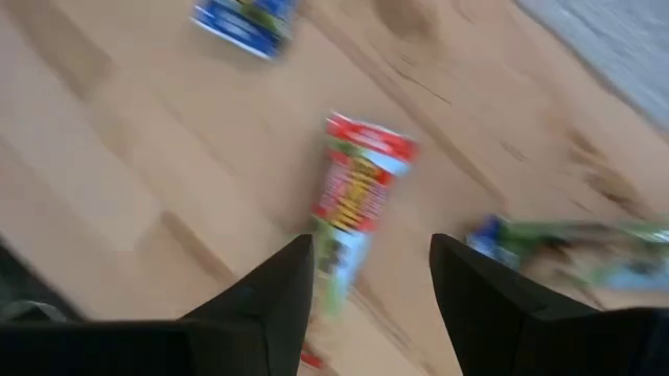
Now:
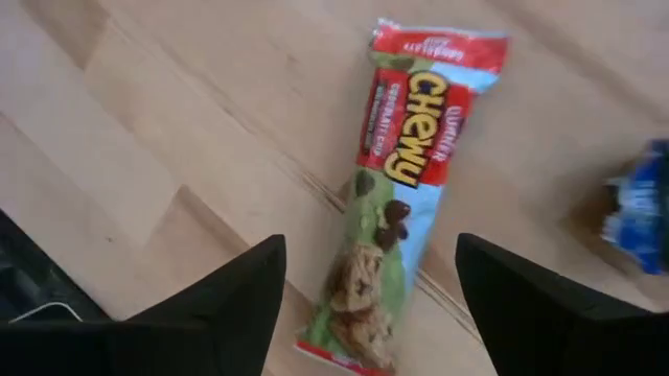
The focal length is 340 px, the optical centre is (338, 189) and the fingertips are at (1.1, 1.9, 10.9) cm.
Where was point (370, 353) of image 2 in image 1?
[313, 346]
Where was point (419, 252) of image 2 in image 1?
[352, 276]
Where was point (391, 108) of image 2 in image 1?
[336, 178]
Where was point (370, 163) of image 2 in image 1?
[321, 215]
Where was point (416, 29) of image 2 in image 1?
[358, 123]
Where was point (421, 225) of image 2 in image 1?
[354, 259]
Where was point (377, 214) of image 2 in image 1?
[324, 249]
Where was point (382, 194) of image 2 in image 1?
[328, 236]
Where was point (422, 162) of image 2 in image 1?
[357, 218]
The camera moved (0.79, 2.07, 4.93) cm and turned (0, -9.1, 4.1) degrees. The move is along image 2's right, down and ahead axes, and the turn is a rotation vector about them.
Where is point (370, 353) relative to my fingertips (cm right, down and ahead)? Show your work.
Match in image 1: (313, 346)
Lens distortion: small
With the camera's turn undone = (313, 346) rotated by (0, 9.1, -4.1) degrees = (378, 346)
Disparity in x = 378 − 370 = 8 px, too small to triangulate
Depth by eye ≈ 13.0 cm
Right of the camera = (x − centre x) × depth / focal length = (370 − 338) × 13.0 / 340 = 1.2 cm
Down from the camera = (y − centre y) × depth / focal length = (353 − 189) × 13.0 / 340 = 6.3 cm
Offset = (right, down, depth) − fingertips = (1.2, 6.3, 13.0) − (1.1, 1.9, 10.9) = (0.1, 4.4, 2.1) cm
Between the fingers? no
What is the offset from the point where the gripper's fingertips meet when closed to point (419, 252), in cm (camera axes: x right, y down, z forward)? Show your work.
Match in image 1: (352, 276)
Lens distortion: small
With the camera's turn undone = (352, 276) rotated by (0, 9.1, -4.1) degrees = (413, 275)
Disparity in y = 275 − 252 = 23 px
Pixels from centre = 275 − 189 = 86 px
Depth = (focal length × move down − pixels from centre × move ahead) / disparity = (340 × 2.07 − 86 × 4.93) / 23 = (703.8 − 423.98) / 23 = 279.82 / 23 = 12.2 cm
Right of the camera = (x − centre x) × depth / focal length = (419 − 338) × 12.2 / 340 = 2.9 cm
Down from the camera = (y − centre y) × depth / focal length = (252 − 189) × 12.2 / 340 = 2.3 cm
Offset = (right, down, depth) − fingertips = (2.9, 2.3, 12.2) − (1.1, 1.9, 10.9) = (1.8, 0.4, 1.3) cm
Between the fingers? maybe
